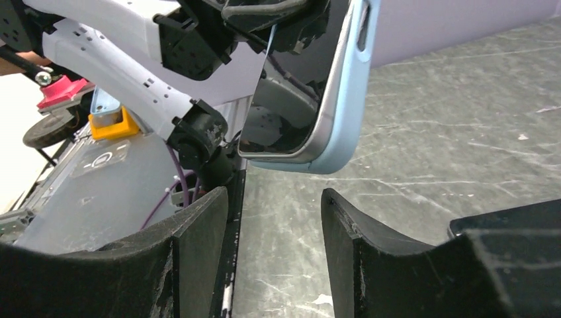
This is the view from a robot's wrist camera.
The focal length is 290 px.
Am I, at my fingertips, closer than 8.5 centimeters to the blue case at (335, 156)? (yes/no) yes
